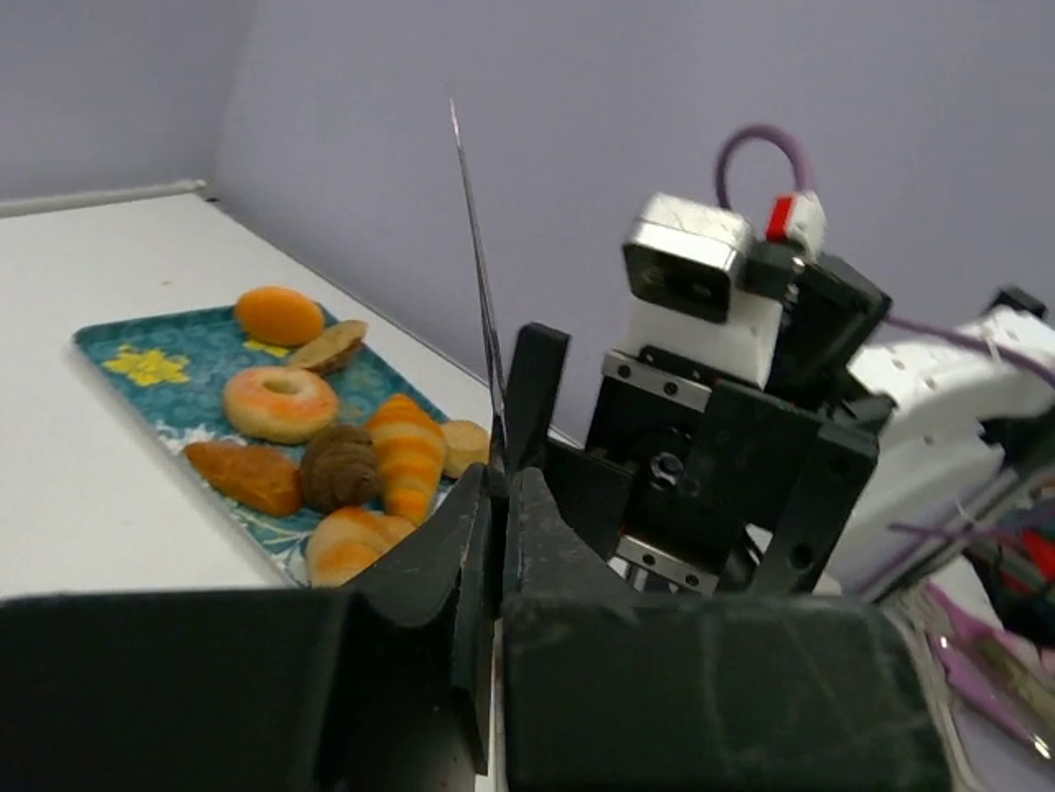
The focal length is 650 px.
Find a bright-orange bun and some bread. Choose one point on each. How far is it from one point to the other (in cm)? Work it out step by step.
Bright-orange bun: pixel (276, 314), depth ≈ 63.5 cm
Bread: pixel (335, 347), depth ≈ 64.5 cm
Difference across the image ≈ 6.4 cm
Depth difference = 64.5 - 63.5 = 1.0 cm
Distance = √(difference across the image² + depth difference²) = √(6.4² + 1.0²) = 6.5 cm
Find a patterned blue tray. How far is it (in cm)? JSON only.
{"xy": [170, 363], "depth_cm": 56.5}
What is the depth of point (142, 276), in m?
0.645
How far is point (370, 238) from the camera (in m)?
0.840
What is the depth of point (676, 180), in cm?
69.6
